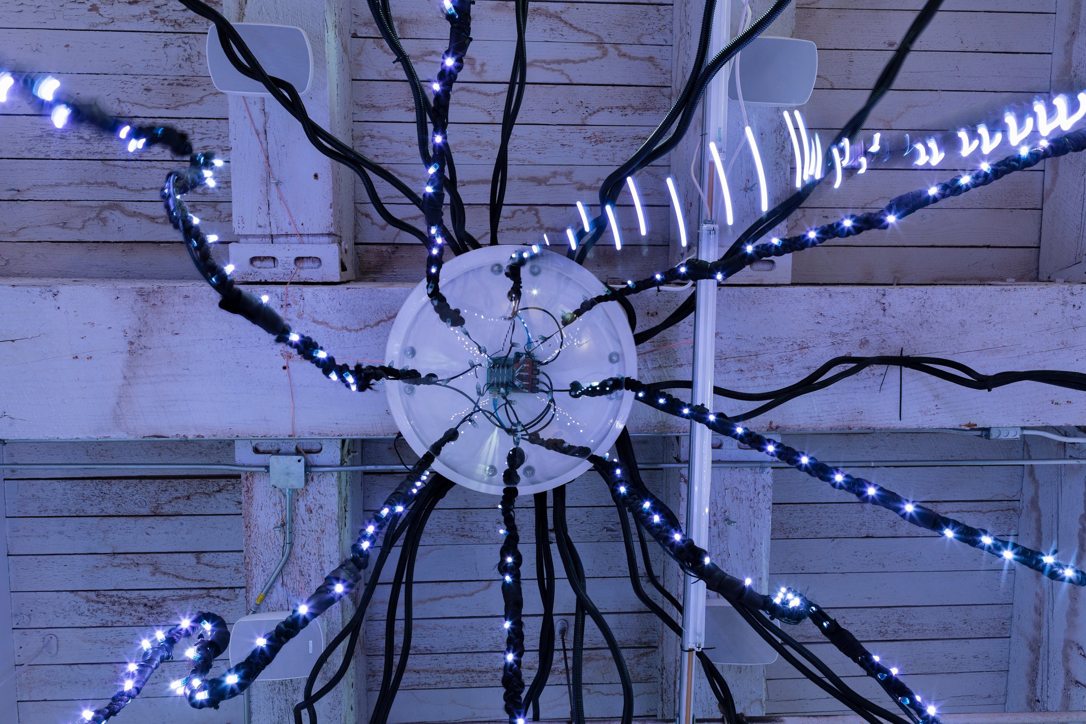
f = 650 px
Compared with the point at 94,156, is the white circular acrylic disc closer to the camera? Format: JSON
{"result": true}
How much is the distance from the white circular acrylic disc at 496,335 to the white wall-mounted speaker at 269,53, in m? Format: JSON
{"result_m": 0.88}
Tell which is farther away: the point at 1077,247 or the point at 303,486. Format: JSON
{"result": "point at 1077,247"}
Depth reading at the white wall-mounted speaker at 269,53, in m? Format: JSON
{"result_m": 1.58}
